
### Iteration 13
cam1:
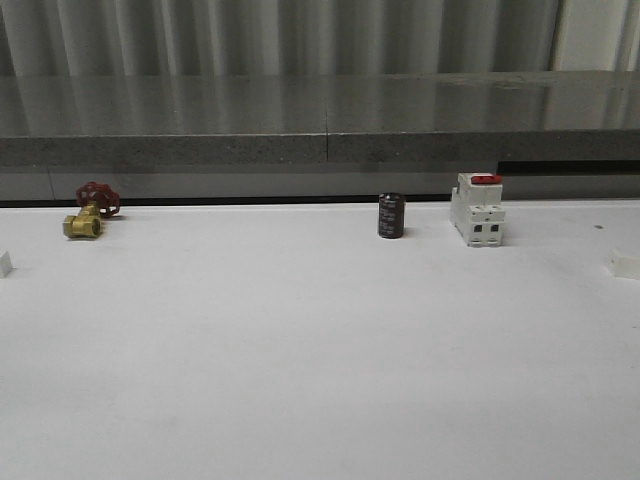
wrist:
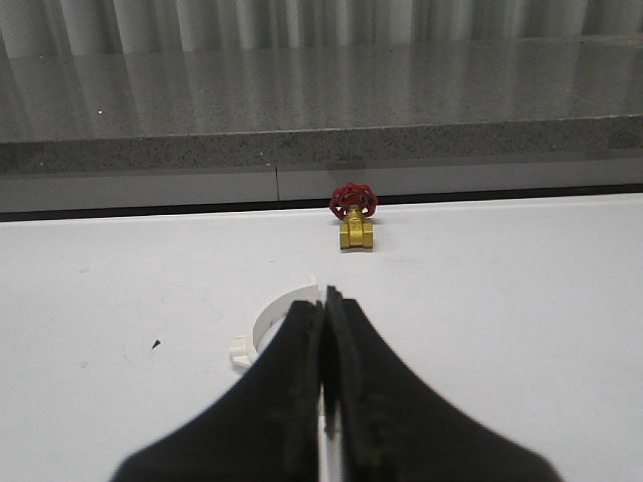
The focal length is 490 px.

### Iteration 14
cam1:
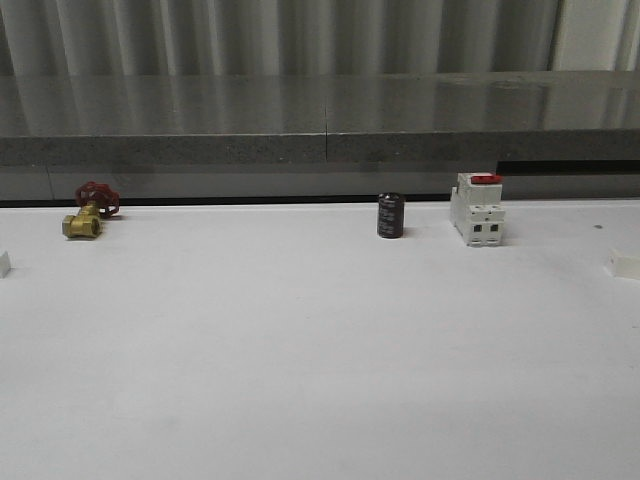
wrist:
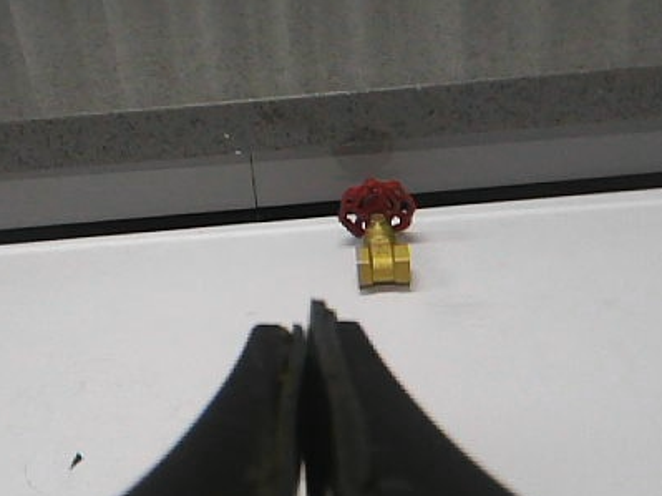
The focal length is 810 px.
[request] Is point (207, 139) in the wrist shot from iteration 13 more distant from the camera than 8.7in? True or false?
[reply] true

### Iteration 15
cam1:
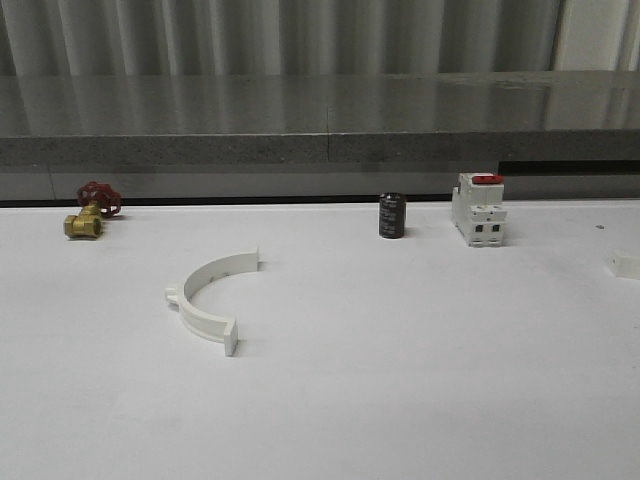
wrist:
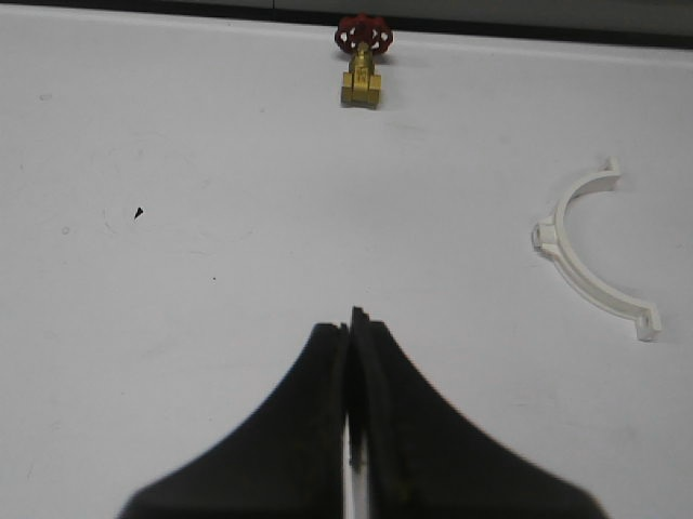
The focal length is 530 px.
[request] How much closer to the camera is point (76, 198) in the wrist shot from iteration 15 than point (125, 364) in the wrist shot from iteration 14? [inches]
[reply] 2.6in
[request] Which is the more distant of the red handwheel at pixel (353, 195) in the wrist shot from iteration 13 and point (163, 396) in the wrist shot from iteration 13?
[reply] the red handwheel at pixel (353, 195) in the wrist shot from iteration 13
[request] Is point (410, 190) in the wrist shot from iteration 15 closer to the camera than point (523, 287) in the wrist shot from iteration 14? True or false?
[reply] true
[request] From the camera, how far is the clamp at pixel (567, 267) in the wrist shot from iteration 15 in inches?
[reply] around 15.5in
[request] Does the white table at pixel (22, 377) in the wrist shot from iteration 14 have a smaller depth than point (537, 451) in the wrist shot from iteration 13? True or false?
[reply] false
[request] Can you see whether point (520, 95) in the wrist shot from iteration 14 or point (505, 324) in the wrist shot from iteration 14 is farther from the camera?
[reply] point (520, 95) in the wrist shot from iteration 14
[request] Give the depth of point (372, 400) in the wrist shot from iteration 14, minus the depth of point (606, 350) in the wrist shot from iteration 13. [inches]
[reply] -10.2in
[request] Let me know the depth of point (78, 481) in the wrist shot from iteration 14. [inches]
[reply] around 15.7in
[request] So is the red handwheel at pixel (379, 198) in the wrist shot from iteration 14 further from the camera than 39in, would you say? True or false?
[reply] false
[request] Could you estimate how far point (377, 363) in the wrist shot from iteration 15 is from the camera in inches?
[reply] around 4.0in
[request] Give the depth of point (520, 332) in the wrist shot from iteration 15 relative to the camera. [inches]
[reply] around 14.8in
